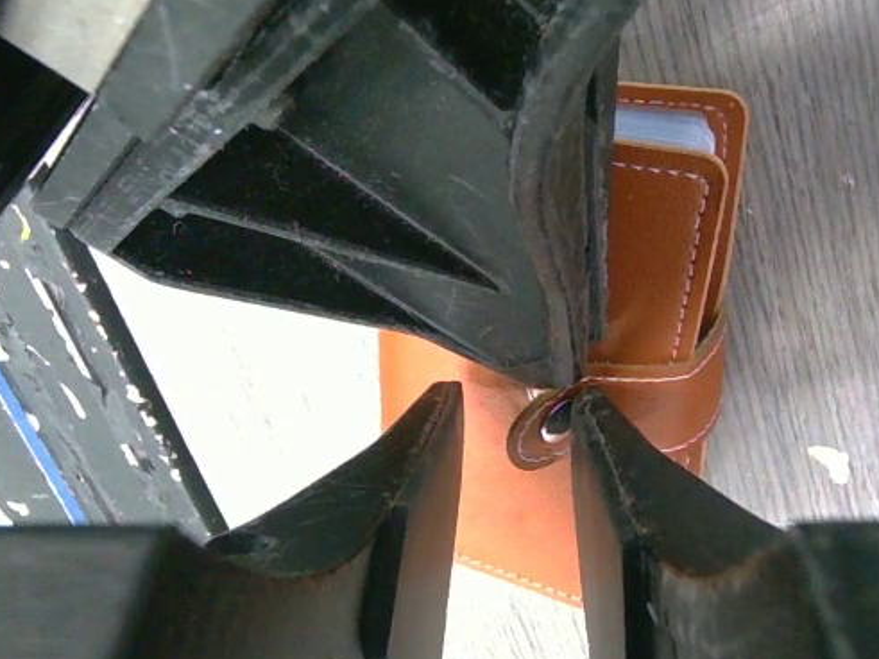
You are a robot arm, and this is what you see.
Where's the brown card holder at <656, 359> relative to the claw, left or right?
right
